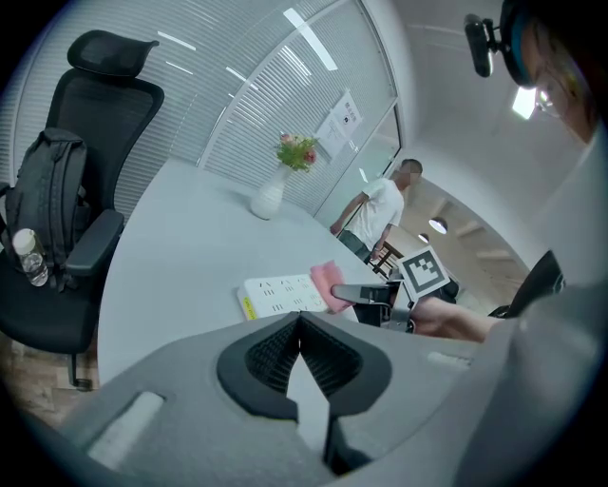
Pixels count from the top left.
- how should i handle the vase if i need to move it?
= grip it gently around its body and keep it upright so the flowers stay in and it doesn't tip over.
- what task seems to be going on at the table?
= wiping a power strip with a pink cloth
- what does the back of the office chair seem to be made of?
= it looks like black mesh fabric.
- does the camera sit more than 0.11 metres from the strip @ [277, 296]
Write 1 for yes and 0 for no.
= 1
